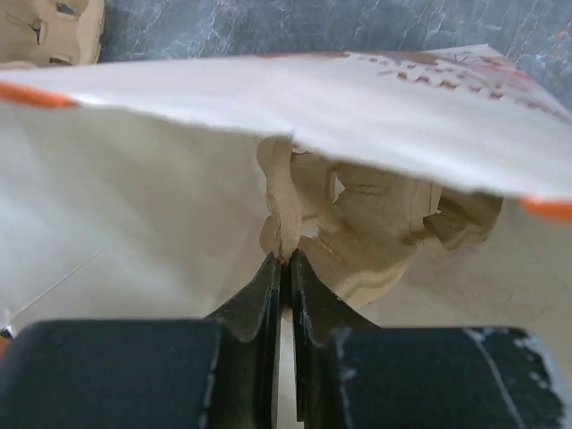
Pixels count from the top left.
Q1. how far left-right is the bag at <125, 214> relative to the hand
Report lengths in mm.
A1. 144 mm left

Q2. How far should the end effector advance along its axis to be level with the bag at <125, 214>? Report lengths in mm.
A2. 116 mm

